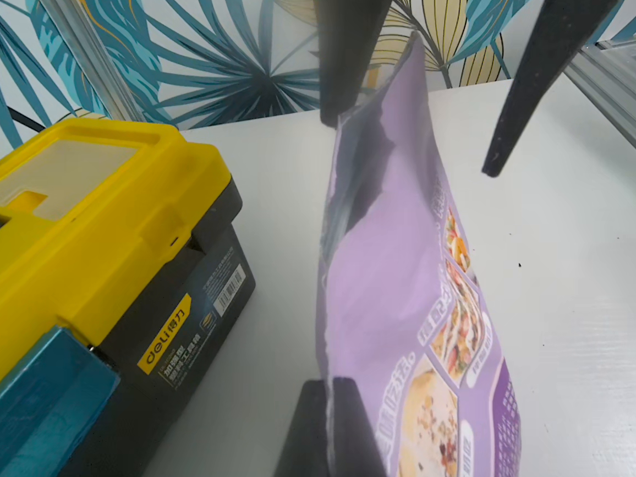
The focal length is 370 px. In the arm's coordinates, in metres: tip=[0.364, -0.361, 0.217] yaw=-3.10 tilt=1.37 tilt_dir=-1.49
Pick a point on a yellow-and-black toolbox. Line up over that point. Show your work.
Yellow-and-black toolbox: at (10, 344)
Going straight down, the gripper lands at: (327, 392)
Gap right in the image ≈ -0.162 m
Gap up in the image ≈ 0.050 m
Image right, in the arm's axes = (cos(yaw), sin(yaw)) = (cos(-3.10), sin(-3.10)) = (-0.999, -0.042)
Image up, in the arm's axes = (-sin(yaw), cos(yaw)) = (0.042, -0.999)
Move = gap right × image right + gap up × image up = -0.162 × (-0.999, -0.042) + 0.050 × (0.042, -0.999) = (0.164, -0.043) m
Target = tip + move = (0.364, -0.361) + (0.164, -0.043) = (0.528, -0.404) m
Length of the move = √(0.164² + (-0.043)²) = 0.170 m
Lined up already (within 0.02 m)? 0.170 ≥ 0.02, so no
